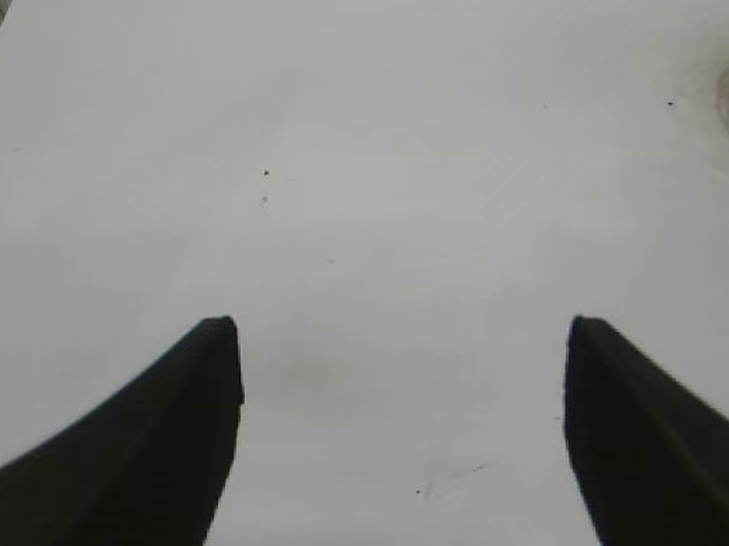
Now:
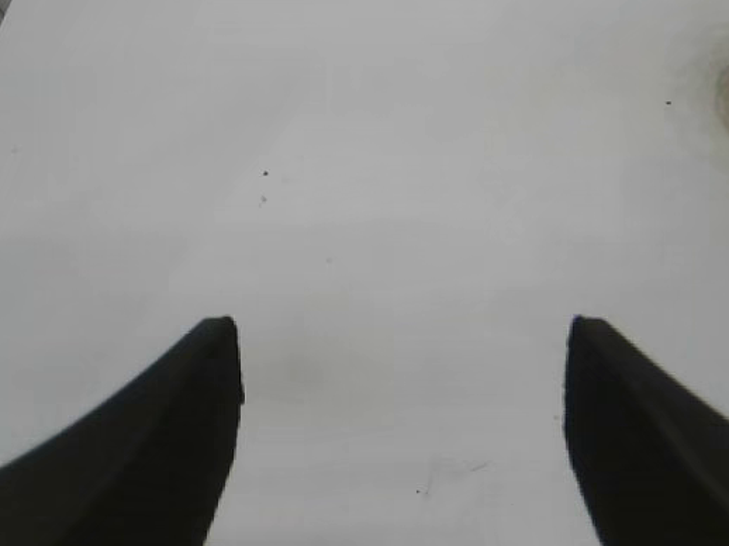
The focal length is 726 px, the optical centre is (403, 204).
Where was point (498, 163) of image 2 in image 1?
[499, 164]
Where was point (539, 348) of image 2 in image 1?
[540, 348]
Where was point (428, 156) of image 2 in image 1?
[428, 156]
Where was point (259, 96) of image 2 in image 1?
[259, 96]
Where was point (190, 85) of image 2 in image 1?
[190, 84]
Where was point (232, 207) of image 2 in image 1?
[232, 207]
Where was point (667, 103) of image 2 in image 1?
[669, 104]
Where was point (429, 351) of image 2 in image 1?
[430, 351]
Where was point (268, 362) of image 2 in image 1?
[267, 362]
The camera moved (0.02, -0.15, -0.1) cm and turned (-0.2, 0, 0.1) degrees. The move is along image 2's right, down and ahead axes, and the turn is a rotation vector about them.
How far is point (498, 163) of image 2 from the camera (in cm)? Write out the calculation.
Match in image 1: (499, 164)
Lens distortion: small
Corrected for the turn = (499, 164) rotated by (0.2, 0, -0.1) degrees = (499, 161)
Shift in y = 161 - 163 = -2 px, too small to triangulate
Estimated depth ≈ 43.9 cm
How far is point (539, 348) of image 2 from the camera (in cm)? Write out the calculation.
Match in image 1: (540, 348)
Lens distortion: small
Corrected for the turn = (540, 348) rotated by (0.2, 0, -0.1) degrees = (540, 345)
Shift in y = 345 - 348 = -3 px, too small to triangulate
Estimated depth ≈ 37.0 cm
